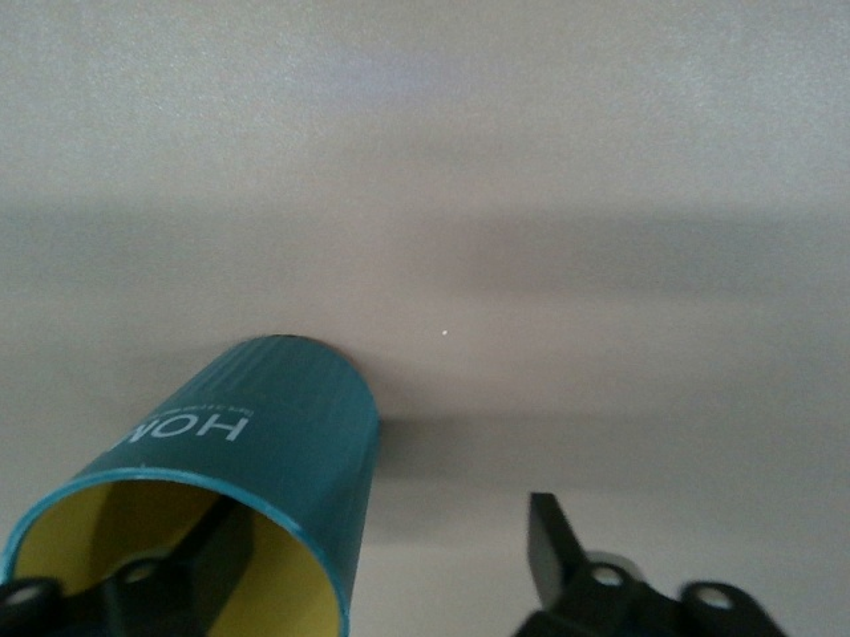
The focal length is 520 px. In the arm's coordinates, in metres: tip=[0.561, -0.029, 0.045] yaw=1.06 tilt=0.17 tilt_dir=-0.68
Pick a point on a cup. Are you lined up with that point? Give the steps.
Cup: pixel (278, 426)
Going straight down, the gripper lands at: (404, 427)
Gap right in the image ~ -0.029 m
Gap up in the image ~ 0.036 m
Image right, in the arm's axes = (cos(yaw), sin(yaw)) = (cos(1.06), sin(1.06)) = (0.489, 0.872)
Image up, in the arm's axes = (-sin(yaw), cos(yaw)) = (-0.872, 0.489)
Move = gap right * image right + gap up * image up = -0.029 * (0.489, 0.872) + 0.036 * (-0.872, 0.489) = (-0.046, -0.008) m
Goal = tip + move = (0.561, -0.029) + (-0.046, -0.008) = (0.515, -0.037) m
Distance to move = sqrt((-0.046)**2 + (-0.008)**2) = 0.047 m
Lined up (within 0.02 m)? 0.047 >= 0.02, so no
